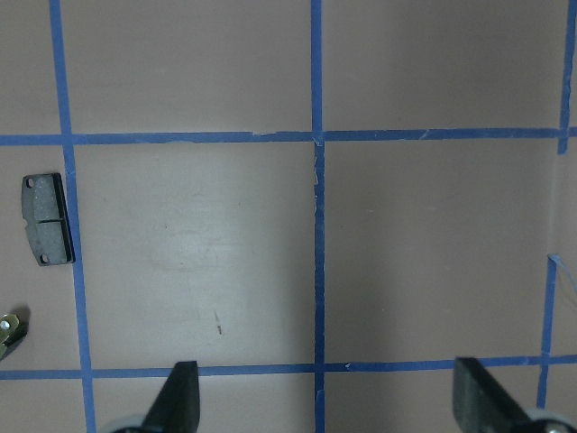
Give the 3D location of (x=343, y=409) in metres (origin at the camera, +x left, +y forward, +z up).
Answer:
(-0.057, 0.449, -0.205)

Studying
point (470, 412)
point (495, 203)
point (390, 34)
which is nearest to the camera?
point (470, 412)

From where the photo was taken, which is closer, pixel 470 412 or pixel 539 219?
pixel 470 412

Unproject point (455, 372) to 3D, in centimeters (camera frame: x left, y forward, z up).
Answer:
(-5.6, 14.3, -5.3)

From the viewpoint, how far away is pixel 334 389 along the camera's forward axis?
446 millimetres

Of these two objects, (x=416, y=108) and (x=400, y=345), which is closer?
(x=416, y=108)

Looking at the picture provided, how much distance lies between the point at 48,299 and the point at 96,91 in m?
0.212

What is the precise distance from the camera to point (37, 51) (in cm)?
38.9

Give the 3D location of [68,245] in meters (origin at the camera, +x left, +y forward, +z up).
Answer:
(0.217, 0.408, -0.027)

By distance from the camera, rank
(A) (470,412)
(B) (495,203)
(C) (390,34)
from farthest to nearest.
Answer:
(B) (495,203) > (C) (390,34) > (A) (470,412)

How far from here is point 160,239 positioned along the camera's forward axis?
0.418m

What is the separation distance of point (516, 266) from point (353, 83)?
0.822 ft

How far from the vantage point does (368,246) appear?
42.5 cm

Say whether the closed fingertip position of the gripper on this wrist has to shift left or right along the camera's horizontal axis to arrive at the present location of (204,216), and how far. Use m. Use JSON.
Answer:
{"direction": "left", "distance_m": 0.099}

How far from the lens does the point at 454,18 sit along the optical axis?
39.5 cm

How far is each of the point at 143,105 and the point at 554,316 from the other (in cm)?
47.0

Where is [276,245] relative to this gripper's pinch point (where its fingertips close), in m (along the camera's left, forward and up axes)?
(0.027, 0.262, 0.030)

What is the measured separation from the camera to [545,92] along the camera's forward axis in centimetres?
40.7

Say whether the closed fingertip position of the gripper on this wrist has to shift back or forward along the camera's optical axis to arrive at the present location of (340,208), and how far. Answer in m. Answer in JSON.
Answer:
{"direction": "forward", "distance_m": 0.258}

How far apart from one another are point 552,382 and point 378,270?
0.232m

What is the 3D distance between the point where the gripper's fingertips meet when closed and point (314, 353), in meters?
0.292

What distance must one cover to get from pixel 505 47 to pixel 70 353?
0.530m

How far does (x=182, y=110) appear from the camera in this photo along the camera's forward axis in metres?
0.401

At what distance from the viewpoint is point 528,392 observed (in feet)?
1.482

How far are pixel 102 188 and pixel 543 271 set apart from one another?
0.454 meters

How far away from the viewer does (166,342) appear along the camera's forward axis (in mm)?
433

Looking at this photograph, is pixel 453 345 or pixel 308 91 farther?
pixel 453 345
